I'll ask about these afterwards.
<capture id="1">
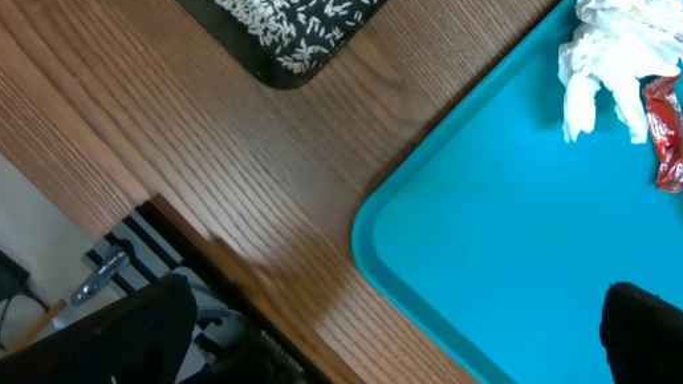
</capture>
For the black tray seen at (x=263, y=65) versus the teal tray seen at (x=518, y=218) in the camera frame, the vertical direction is up.
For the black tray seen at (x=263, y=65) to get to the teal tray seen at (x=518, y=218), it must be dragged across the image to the right.
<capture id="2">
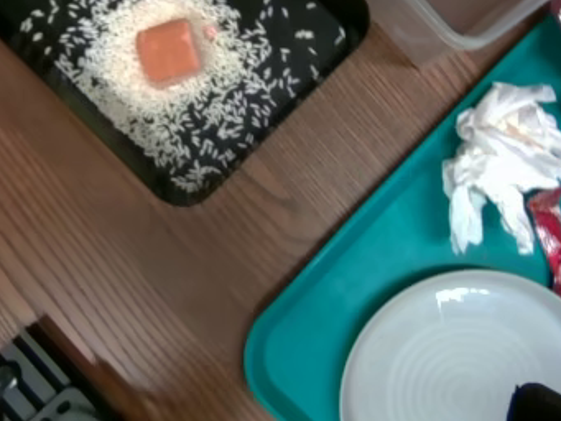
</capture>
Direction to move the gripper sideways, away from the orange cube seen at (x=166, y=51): right.
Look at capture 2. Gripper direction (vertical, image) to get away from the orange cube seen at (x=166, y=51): down.
